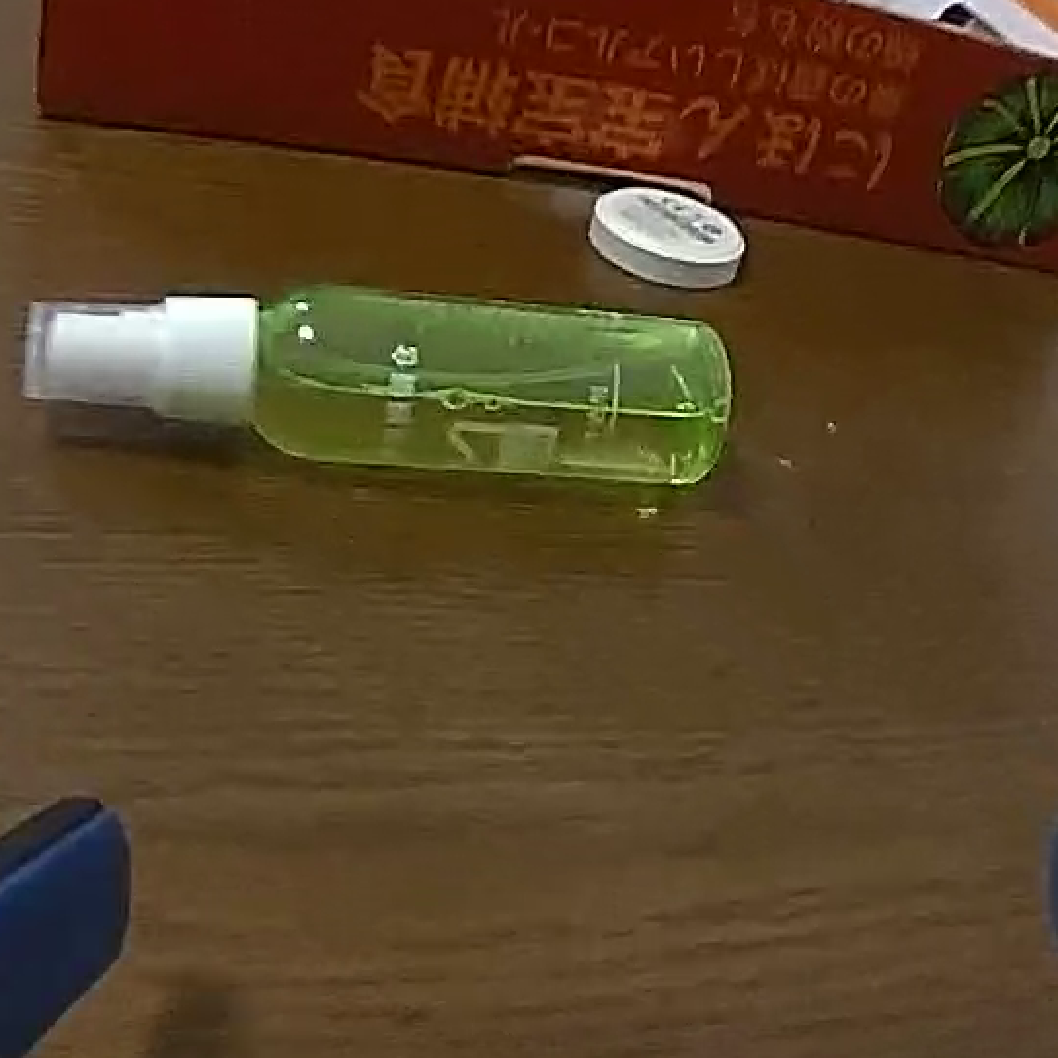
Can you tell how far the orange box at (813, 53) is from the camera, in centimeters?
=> 39 cm
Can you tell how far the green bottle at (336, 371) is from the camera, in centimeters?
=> 25 cm
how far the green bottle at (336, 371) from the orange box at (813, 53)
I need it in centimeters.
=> 20 cm
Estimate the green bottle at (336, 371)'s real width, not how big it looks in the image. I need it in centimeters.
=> 3 cm
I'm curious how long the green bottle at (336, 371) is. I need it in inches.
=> 5 in
